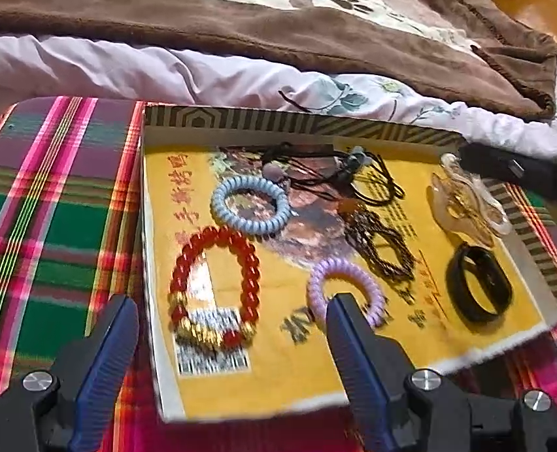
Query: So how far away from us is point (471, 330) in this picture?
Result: 26.5 cm.
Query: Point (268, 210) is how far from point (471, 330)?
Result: 17.5 cm.
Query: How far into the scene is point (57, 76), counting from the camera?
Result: 44.8 cm.
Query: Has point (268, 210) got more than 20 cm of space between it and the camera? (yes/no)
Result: Yes.
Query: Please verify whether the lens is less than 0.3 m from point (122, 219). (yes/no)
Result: Yes.
